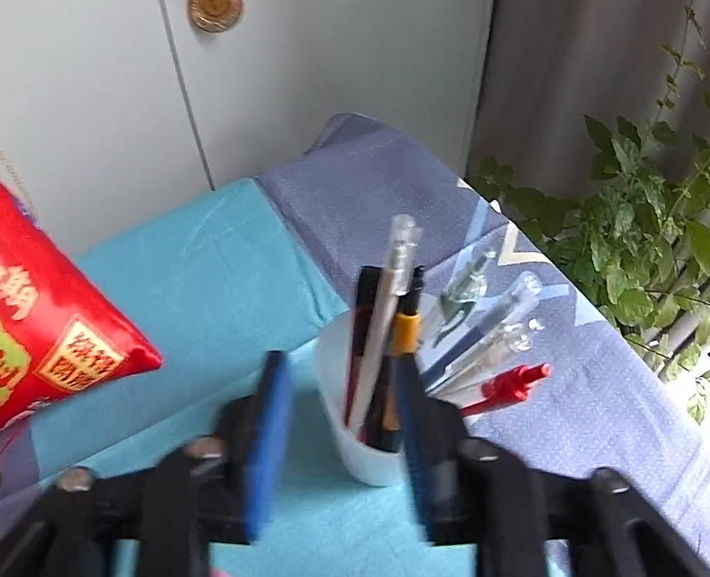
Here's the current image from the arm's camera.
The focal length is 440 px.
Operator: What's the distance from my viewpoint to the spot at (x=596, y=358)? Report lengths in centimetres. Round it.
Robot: It's roughly 27 cm from the lens.
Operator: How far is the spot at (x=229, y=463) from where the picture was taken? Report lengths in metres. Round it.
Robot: I'd estimate 0.08 m.
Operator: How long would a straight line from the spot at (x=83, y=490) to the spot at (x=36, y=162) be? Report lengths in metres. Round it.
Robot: The distance is about 0.52 m.
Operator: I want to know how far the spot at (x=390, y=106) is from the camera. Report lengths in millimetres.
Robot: That's 684 mm.
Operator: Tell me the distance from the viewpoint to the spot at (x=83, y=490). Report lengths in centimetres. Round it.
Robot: I'd say 6 cm.
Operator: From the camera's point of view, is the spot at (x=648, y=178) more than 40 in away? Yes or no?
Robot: no
